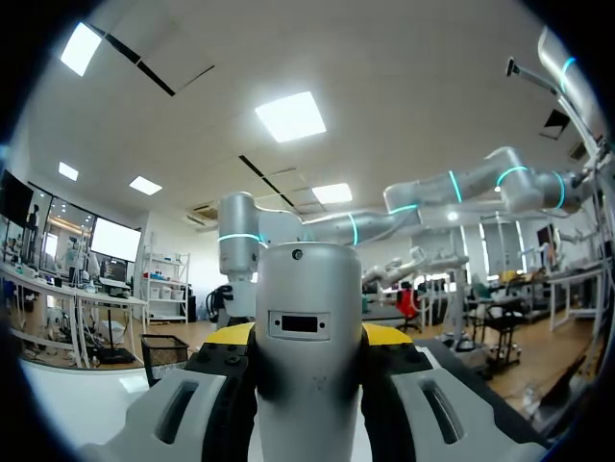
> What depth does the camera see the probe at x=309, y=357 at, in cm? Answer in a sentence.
From the viewpoint of this photo, the probe at x=309, y=357 is 7.4 cm away.
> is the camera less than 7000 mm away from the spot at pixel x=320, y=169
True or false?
True
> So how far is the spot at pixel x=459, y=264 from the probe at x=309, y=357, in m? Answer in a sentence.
The actual distance between the spot at pixel x=459, y=264 and the probe at x=309, y=357 is close to 2.128 m.
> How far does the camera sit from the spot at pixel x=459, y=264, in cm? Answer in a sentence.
The spot at pixel x=459, y=264 is at a depth of 161.3 cm.
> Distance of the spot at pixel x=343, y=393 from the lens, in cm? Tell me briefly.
The depth of the spot at pixel x=343, y=393 is 7.2 cm.
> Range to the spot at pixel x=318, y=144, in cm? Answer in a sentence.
Seen from the camera, the spot at pixel x=318, y=144 lies at a depth of 230.2 cm.
